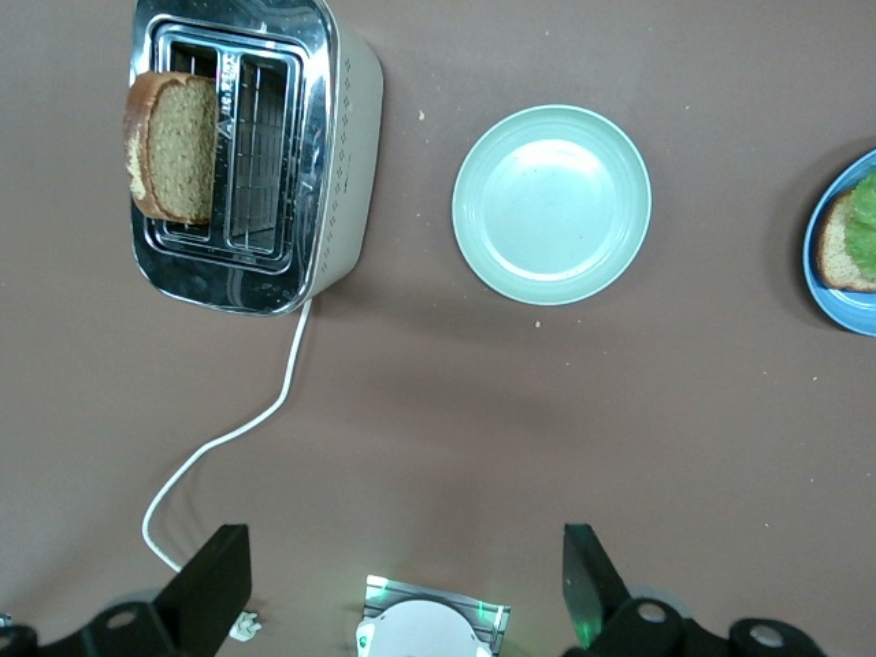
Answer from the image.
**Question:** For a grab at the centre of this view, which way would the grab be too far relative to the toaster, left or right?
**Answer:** right

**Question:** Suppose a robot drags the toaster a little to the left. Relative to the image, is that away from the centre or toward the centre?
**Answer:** away from the centre

